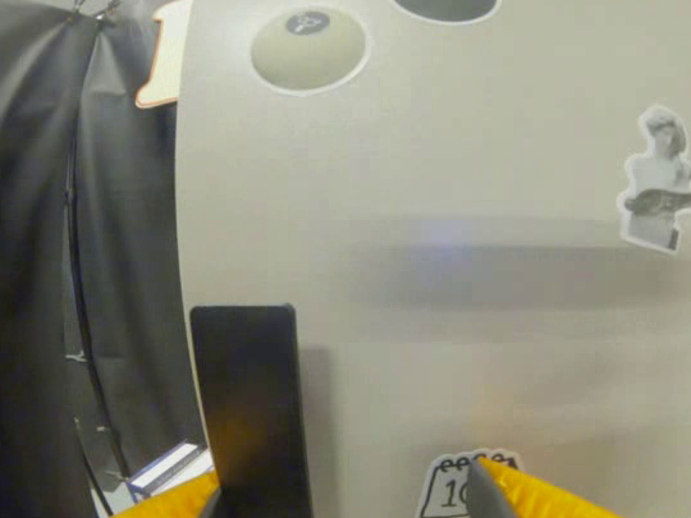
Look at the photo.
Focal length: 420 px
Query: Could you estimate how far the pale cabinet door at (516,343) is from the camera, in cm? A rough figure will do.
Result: Approx. 12 centimeters.
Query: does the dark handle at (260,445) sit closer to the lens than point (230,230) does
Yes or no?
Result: Yes.
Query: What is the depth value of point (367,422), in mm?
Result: Approx. 129 millimeters.
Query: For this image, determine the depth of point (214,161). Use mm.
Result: Approx. 134 millimeters.
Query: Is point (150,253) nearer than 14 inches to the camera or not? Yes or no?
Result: No.
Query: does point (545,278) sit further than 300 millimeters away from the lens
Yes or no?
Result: No.
